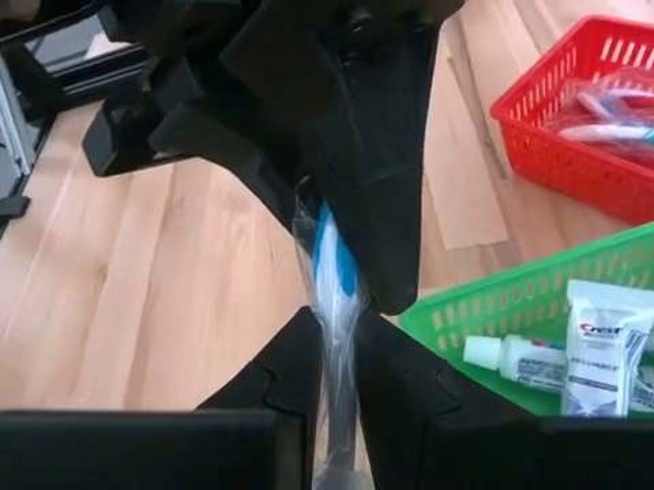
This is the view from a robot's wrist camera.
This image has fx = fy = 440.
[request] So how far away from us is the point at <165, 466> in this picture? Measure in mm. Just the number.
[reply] 35
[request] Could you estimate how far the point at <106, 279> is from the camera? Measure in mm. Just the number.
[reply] 368
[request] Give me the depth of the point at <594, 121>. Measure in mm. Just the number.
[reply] 305
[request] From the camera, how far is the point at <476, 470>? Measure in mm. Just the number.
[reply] 48
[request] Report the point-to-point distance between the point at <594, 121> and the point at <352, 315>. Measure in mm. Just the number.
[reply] 286
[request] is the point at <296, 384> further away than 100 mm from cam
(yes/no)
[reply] No.
